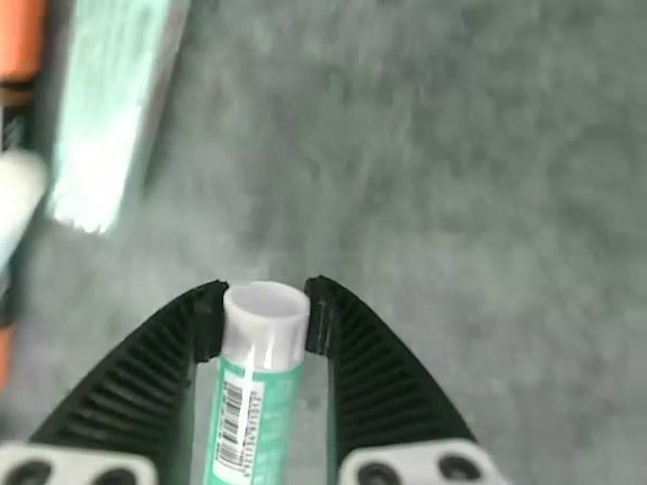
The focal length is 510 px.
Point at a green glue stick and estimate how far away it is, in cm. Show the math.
Pixel: (235, 429)
Edges: (218, 381), (297, 389)
Apparent size = sqrt((297 - 218)^2 + (389 - 381)^2) = 79 px
True size ≈ 1.9 cm
Depth = focal length * true size / apparent size = 510 * 1.9 / 79 = 12.3 cm
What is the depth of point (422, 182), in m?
0.133
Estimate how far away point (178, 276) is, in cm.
14.6
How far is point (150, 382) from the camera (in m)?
0.092
